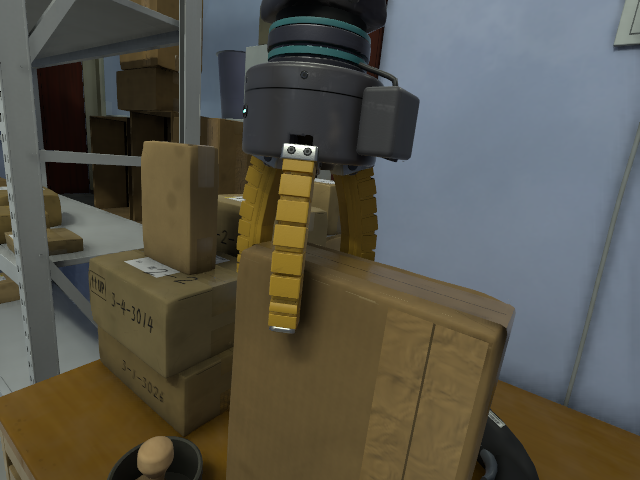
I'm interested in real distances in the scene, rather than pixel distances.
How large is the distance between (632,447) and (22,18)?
120.7 centimetres

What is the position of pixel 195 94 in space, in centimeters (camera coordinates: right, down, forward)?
(-33.4, -39.0, 91.8)

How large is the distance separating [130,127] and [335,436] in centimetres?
139.4

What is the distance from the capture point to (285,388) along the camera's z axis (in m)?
0.229

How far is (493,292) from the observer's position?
0.617m

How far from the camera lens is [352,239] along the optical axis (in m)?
0.252

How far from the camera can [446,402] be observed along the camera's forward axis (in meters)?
0.165

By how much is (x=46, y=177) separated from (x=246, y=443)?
6.827 ft

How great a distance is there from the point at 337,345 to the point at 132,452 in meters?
0.294

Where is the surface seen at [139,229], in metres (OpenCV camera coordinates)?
(-0.589, -0.034, 1.117)

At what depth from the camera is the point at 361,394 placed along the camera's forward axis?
0.194 m

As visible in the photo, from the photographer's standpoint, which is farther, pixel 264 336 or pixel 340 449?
pixel 264 336

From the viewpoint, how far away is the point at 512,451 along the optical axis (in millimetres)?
395

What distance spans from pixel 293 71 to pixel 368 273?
0.399 ft

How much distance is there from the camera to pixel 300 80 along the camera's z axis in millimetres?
178

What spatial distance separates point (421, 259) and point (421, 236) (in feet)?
0.153

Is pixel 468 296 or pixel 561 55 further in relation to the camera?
pixel 561 55

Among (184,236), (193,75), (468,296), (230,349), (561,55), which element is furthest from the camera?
(193,75)

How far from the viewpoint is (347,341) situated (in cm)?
19.5

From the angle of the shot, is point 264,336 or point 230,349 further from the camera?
point 230,349

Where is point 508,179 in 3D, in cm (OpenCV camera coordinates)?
(31.9, -10.2, 57.9)

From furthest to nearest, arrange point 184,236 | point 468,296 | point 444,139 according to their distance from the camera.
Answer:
point 444,139, point 184,236, point 468,296

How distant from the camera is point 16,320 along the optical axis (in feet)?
4.495
